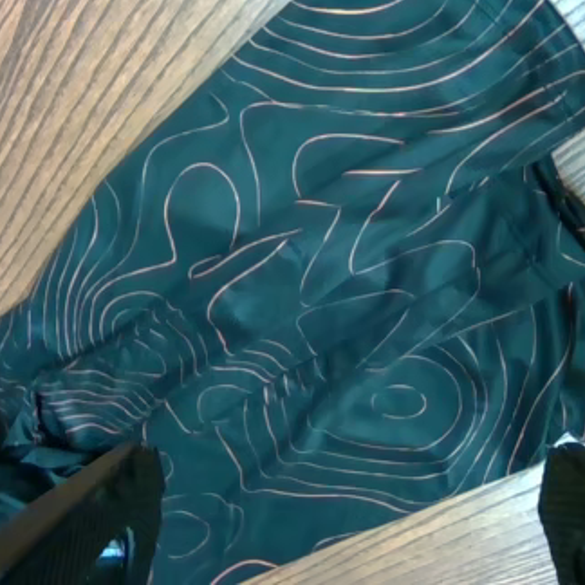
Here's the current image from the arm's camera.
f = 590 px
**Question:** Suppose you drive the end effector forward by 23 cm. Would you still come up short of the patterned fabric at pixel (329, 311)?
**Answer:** No

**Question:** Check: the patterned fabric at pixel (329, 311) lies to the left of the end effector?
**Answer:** Yes

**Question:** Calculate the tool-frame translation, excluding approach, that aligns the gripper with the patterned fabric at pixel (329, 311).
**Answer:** Left: 1.2 cm, then down: 7.4 cm

